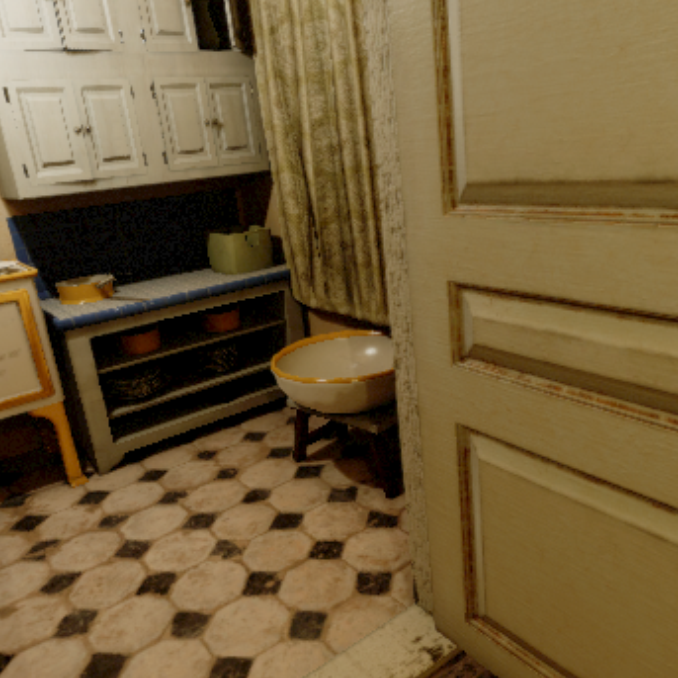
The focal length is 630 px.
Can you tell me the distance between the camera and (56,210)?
348 centimetres

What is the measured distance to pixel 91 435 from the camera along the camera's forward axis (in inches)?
124

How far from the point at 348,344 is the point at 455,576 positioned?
5.20ft

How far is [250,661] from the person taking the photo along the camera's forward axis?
193 cm

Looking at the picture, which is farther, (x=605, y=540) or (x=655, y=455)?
(x=605, y=540)

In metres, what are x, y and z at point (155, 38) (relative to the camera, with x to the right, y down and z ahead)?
(-0.89, -1.46, 3.15)

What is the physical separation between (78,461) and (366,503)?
1.46m

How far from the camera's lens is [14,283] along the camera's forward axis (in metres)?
2.85

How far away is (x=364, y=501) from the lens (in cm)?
270

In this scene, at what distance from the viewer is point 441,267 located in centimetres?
148

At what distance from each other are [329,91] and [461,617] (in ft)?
7.55

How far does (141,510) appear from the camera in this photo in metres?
2.85

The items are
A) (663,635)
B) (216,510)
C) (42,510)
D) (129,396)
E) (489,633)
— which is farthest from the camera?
(129,396)

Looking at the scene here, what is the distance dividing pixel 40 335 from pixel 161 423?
0.78 m

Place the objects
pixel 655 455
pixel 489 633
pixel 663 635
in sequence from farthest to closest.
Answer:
pixel 489 633
pixel 663 635
pixel 655 455

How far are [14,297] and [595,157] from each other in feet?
8.38

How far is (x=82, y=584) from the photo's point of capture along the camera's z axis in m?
2.40

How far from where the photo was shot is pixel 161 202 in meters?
3.78

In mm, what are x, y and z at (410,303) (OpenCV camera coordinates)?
(186, -90, 1612)

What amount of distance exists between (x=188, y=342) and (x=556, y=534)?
2.47 m

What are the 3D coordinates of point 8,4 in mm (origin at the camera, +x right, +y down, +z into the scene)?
(-1390, -1414, 2782)

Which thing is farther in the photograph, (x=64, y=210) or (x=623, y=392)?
(x=64, y=210)

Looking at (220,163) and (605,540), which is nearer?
(605,540)
